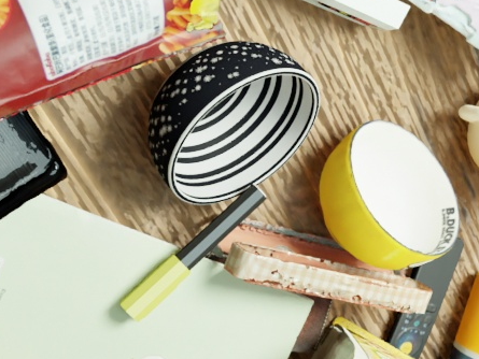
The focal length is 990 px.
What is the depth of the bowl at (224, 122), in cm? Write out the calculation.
Endpoints: (148, 121), (315, 120)
Physical size ≈ 11.3 cm
Apparent size = √((315 - 148)² + (121 - 120)²) = 167 px
Distance = focal length × physical size / apparent size = 990 × 11.3 / 167 = 67.0 cm
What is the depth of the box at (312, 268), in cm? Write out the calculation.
Endpoints: (218, 244), (431, 294)
Physical size ≈ 16.8 cm
Apparent size = √((431 - 218)² + (294 - 244)²) = 219 px
Distance = focal length × physical size / apparent size = 990 × 16.8 / 219 = 75.9 cm
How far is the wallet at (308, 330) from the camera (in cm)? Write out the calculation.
Endpoints: (209, 256), (329, 313)
Physical size ≈ 10.3 cm
Apparent size = √((329 - 209)² + (313 - 256)²) = 133 px
Distance = focal length × physical size / apparent size = 990 × 10.3 / 133 = 76.7 cm
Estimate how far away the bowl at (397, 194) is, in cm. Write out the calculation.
Endpoints: (388, 121), (388, 269)
Physical size ≈ 11.4 cm
Apparent size = 269 - 121 = 148 px
Distance = focal length × physical size / apparent size = 990 × 11.4 / 148 = 76.3 cm
